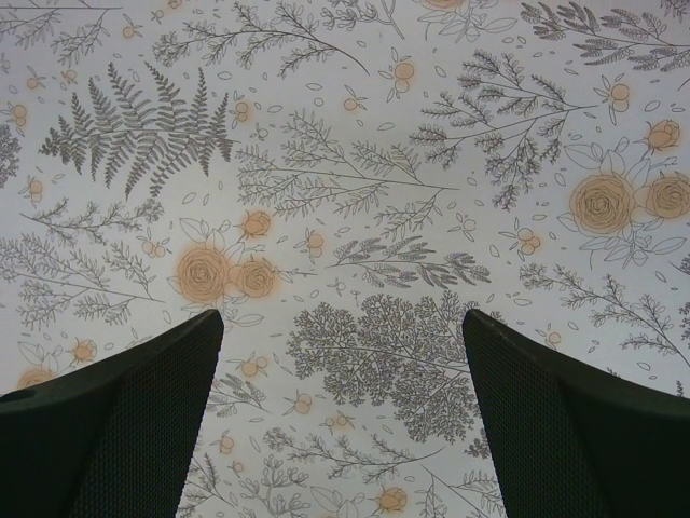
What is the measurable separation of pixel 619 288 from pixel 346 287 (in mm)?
180

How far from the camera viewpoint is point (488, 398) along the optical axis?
0.404 ft

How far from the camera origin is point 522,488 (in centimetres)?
10.0

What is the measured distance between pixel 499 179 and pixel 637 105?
0.316 feet

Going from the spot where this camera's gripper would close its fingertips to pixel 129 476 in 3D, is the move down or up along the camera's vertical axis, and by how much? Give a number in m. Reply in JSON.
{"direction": "down", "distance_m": 0.025}

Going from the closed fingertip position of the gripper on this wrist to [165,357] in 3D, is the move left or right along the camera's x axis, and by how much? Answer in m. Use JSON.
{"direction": "left", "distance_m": 0.043}

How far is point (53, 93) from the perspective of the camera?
1.057ft

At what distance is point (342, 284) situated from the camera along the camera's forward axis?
0.30 meters

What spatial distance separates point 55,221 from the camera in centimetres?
32.7

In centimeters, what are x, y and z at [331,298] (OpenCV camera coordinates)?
(-1.0, 2.4, 30.1)

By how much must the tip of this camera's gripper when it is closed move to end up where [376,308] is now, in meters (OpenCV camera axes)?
(0.023, 0.012, 0.148)

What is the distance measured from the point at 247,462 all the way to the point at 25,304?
217 mm

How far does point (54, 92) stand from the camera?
322 millimetres

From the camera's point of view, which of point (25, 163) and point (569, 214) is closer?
point (569, 214)

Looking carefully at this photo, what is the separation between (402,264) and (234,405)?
162 millimetres

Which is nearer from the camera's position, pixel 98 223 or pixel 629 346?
pixel 629 346

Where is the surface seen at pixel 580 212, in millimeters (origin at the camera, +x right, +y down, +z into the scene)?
(154, -34, 276)

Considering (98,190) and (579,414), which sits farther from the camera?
(98,190)

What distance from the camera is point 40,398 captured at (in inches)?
2.84

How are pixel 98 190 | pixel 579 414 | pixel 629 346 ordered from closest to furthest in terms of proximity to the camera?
pixel 579 414 < pixel 629 346 < pixel 98 190

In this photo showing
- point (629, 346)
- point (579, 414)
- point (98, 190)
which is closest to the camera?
point (579, 414)

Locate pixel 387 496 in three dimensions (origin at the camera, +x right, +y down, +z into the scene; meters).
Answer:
(0.030, 0.168, 0.303)

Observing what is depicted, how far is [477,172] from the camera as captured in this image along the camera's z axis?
283 millimetres

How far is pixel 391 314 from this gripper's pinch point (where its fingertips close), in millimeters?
151

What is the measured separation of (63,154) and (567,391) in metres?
0.37

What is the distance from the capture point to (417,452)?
0.30 meters

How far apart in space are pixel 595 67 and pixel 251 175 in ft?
0.79
